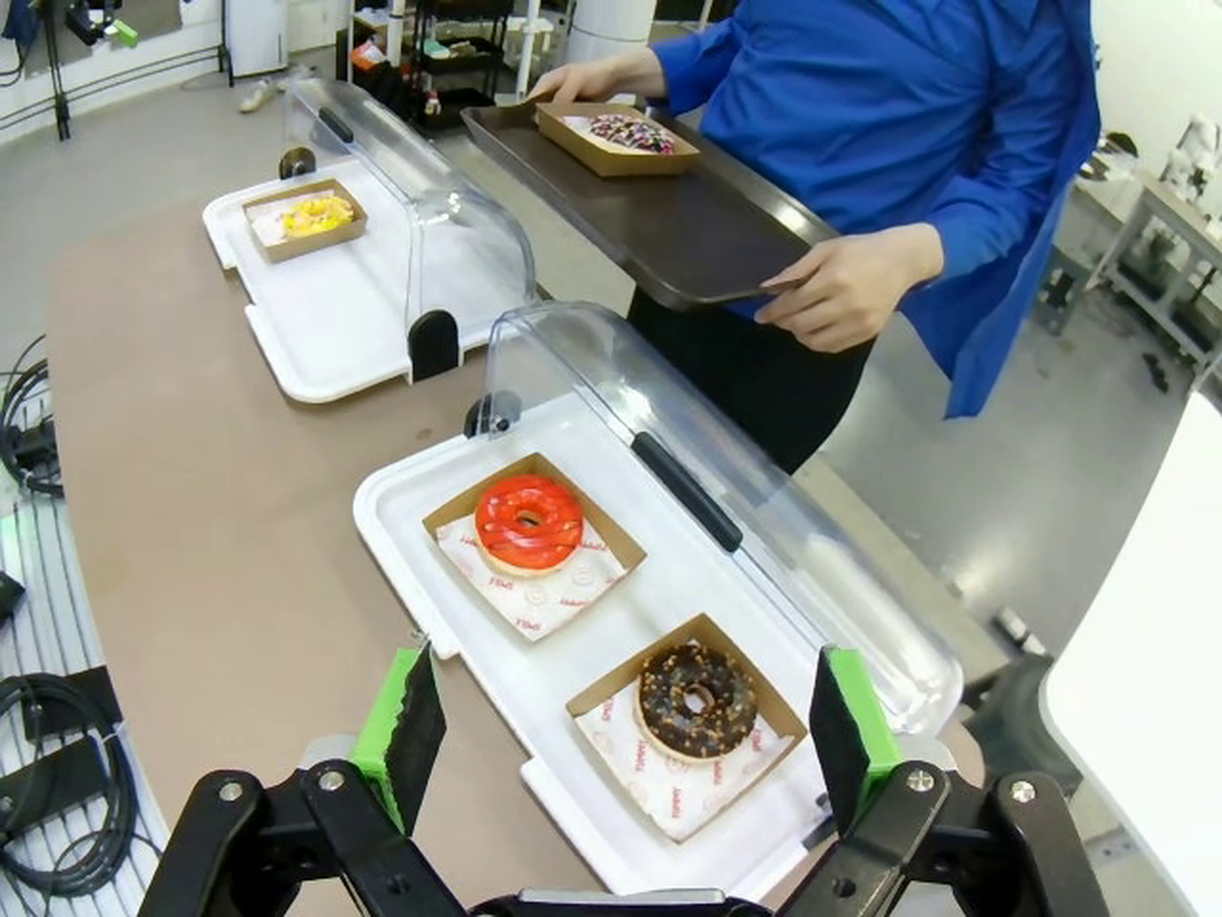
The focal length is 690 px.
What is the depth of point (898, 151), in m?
0.62
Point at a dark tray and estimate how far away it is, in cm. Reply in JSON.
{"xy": [697, 237], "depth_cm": 60.7}
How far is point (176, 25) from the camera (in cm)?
269.5
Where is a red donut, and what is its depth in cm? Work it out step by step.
Position in the image: (527, 516)
Edges: (479, 541), (579, 508)
Span in pixels = √((579 - 479)² + (541 - 508)²) = 105 px
Physical span ≈ 8.8 cm
Distance = focal length × physical span / span in pixels = 690 × 8.8 / 105 = 57.8 cm
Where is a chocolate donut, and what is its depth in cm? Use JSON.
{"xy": [684, 673], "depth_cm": 50.7}
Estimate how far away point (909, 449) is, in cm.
218.8
